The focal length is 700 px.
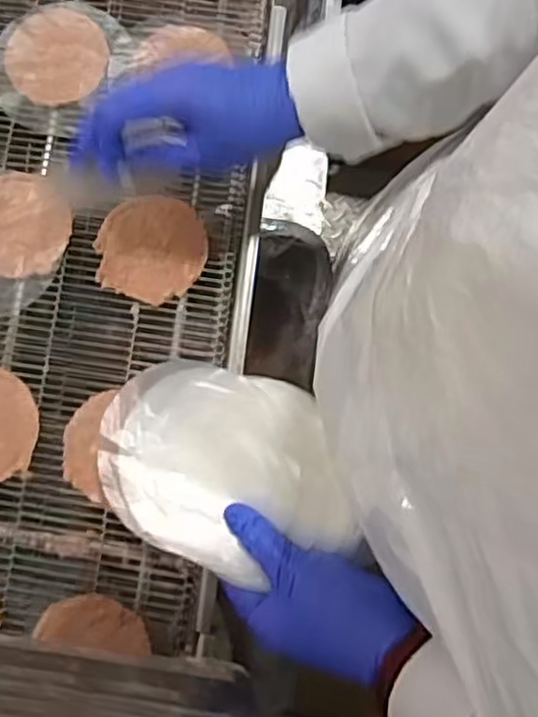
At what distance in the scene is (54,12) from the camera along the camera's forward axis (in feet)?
1.798

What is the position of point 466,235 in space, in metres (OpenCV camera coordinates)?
(0.056, -0.037, 0.207)

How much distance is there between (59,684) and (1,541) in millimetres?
143

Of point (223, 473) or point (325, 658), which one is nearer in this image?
point (325, 658)

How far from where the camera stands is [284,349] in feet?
2.887

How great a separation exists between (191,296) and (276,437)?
0.468ft

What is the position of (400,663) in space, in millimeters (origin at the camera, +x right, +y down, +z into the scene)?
(67, 159, 426)

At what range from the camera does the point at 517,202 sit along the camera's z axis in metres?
0.190

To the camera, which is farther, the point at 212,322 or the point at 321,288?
the point at 321,288

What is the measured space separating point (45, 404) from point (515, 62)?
39.6 centimetres

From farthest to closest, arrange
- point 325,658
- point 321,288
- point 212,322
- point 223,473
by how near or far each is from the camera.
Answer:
point 321,288 > point 212,322 > point 223,473 > point 325,658

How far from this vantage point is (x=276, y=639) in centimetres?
45.9

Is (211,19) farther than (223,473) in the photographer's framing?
Yes

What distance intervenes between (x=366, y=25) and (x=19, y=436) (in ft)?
1.239

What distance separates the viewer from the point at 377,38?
384mm

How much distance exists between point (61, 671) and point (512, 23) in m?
0.444

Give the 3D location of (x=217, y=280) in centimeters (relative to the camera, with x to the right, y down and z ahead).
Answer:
(-4.3, -6.5, 55.2)

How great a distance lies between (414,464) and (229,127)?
242 millimetres

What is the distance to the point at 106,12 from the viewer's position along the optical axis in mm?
553

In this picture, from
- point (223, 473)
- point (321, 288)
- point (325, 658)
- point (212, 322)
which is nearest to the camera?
point (325, 658)

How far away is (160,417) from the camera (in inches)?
19.14

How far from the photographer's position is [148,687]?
1.445 ft

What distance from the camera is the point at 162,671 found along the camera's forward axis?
1.526 ft
